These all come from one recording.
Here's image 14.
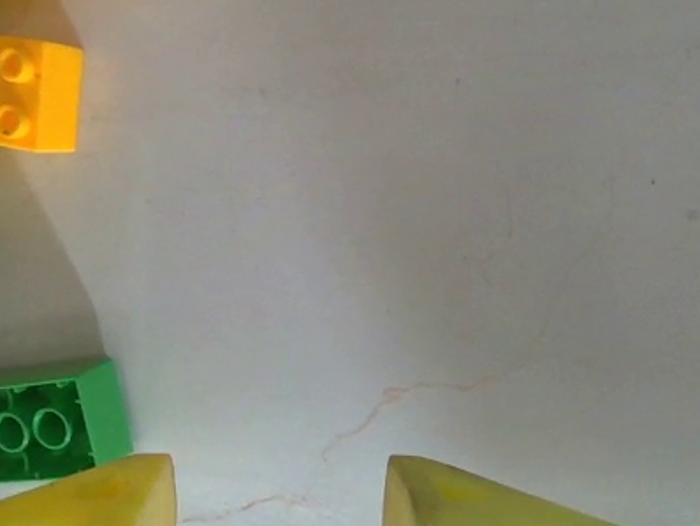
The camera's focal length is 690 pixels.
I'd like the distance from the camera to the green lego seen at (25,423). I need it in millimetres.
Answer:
203
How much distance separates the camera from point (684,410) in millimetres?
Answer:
181
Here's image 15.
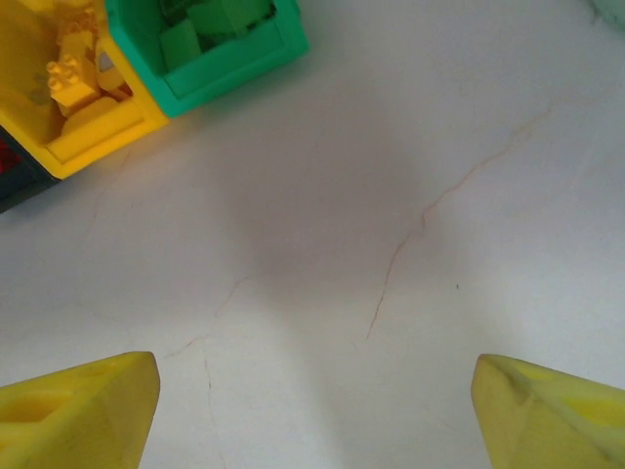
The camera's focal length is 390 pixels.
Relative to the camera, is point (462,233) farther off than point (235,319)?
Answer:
No
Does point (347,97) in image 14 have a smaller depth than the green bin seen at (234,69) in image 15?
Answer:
Yes
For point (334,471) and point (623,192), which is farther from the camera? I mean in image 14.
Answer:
point (334,471)
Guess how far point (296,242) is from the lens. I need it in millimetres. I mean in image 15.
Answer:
273
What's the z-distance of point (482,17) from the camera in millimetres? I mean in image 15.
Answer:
254
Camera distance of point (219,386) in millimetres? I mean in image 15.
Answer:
275
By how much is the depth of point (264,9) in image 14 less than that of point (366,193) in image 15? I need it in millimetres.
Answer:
75
